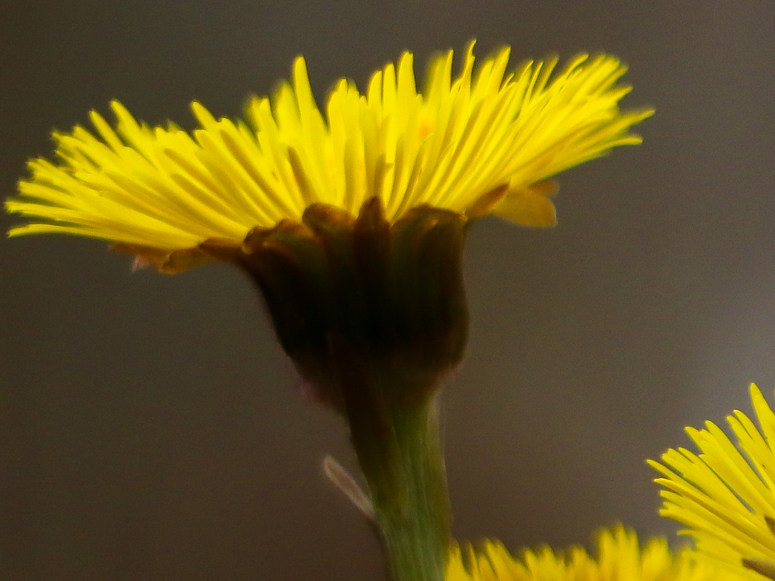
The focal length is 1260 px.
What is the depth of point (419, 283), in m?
0.055
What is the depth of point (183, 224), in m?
0.053
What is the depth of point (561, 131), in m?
0.053
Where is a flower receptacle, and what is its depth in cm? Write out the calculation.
Position in the image: (363, 301)
Endpoints: (208, 242), (462, 355)
Span in the image = √((462 - 208)² + (355 - 242)²) = 278 px
Actual span ≈ 1.2 cm
Distance from the camera = focal length × actual span / span in the image = 1260 × 1.2 / 278 = 5.4 cm
